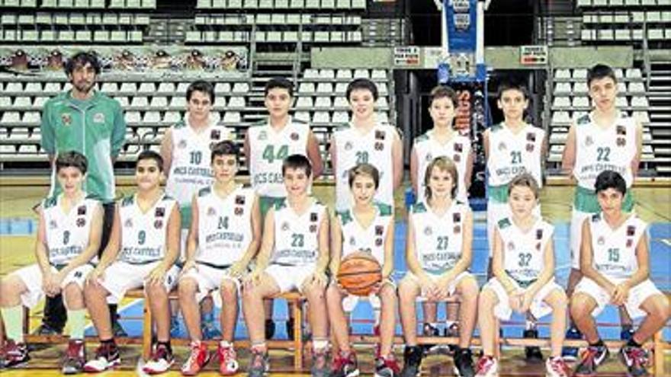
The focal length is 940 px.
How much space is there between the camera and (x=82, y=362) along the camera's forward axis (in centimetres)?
525

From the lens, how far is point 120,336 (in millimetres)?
5875

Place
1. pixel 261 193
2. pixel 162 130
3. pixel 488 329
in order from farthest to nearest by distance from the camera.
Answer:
pixel 162 130 > pixel 261 193 > pixel 488 329

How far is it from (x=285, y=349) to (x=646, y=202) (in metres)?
10.3

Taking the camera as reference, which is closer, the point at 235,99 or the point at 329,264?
the point at 329,264

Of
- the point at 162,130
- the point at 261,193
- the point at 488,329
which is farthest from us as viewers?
the point at 162,130

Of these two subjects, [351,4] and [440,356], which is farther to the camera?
[351,4]

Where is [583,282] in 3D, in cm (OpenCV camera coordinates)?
(138, 52, 523)

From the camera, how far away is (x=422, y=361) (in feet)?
18.1

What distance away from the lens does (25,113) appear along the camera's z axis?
20.2 meters

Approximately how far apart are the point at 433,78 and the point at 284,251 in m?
17.0

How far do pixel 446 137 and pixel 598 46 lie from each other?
16.1 metres

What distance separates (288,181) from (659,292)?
7.01 ft

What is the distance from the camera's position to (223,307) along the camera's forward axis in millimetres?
5250

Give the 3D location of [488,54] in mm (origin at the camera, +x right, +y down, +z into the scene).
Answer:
(3297, -2894, 20250)

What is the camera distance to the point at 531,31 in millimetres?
22297

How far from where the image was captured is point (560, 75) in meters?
20.5

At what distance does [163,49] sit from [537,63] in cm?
809

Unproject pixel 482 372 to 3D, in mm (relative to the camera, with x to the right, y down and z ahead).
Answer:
(766, 959, 4902)

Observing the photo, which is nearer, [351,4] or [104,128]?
[104,128]

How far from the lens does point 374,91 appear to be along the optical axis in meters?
5.70

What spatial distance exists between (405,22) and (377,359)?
56.1 ft

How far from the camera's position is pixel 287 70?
21.4 m
